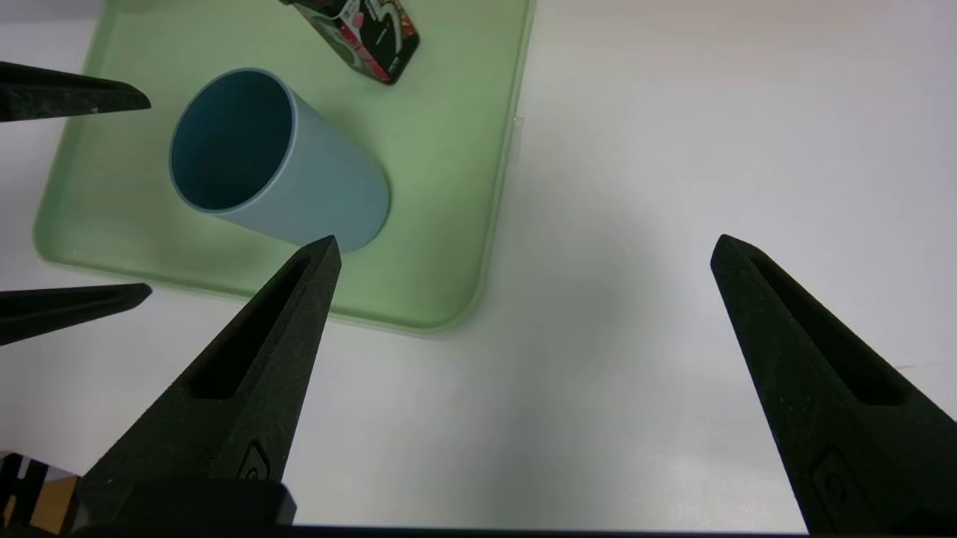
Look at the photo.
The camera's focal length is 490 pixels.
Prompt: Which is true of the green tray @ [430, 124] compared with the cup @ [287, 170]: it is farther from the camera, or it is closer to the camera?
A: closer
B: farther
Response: B: farther

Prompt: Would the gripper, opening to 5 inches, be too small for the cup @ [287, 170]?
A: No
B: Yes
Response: A: No

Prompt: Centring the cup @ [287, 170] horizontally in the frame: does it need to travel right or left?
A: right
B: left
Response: A: right

